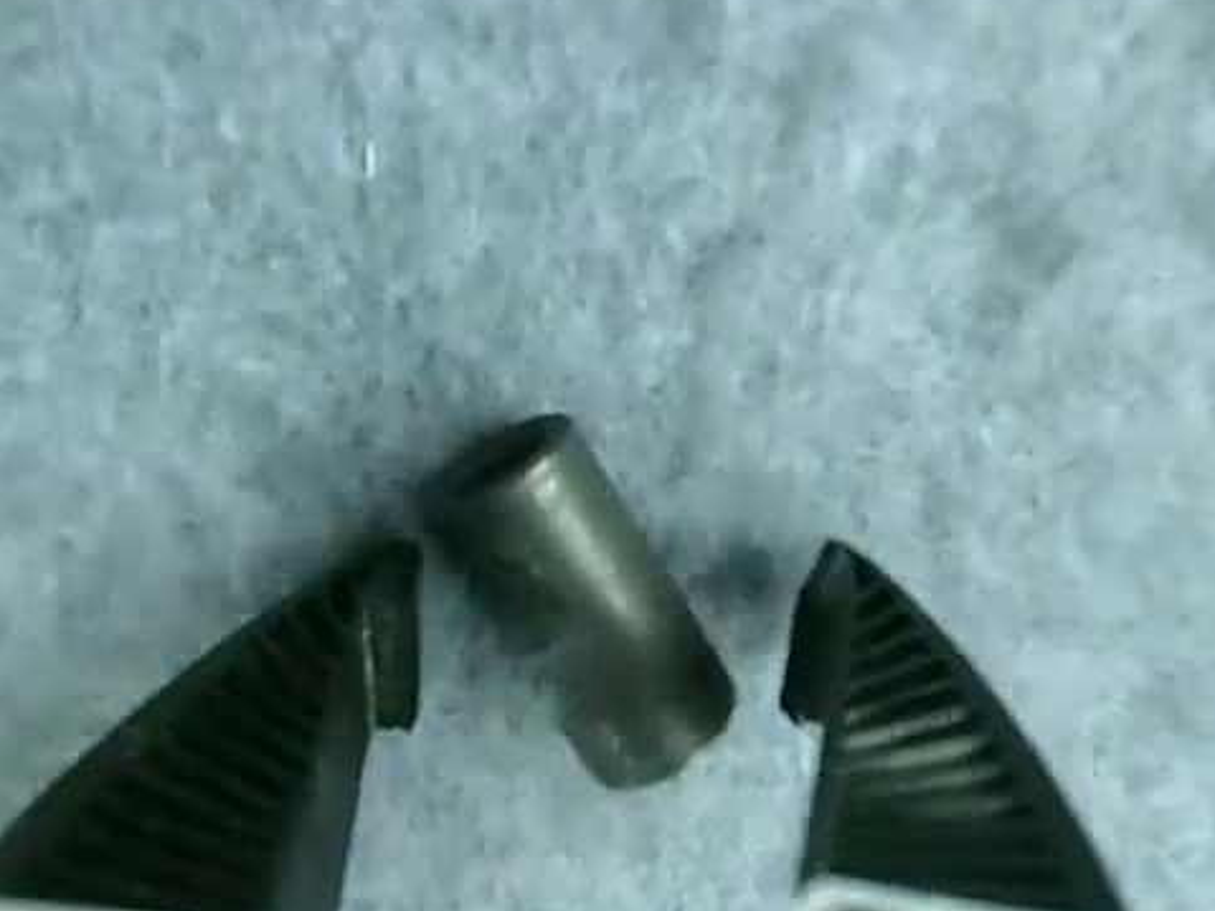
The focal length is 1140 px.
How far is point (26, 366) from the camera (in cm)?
11.6
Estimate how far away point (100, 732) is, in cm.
12.2
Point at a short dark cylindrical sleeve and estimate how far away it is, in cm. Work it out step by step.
Location: (566, 582)
Opposite edges: (474, 443), (691, 753)
Size in pixels = √((691 - 474)² + (753 - 443)²) = 378 px
Actual size ≈ 3.7 cm
Distance = focal length × actual size / size in pixels = 1140 × 3.7 / 378 = 11.2 cm
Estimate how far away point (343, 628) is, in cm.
10.4
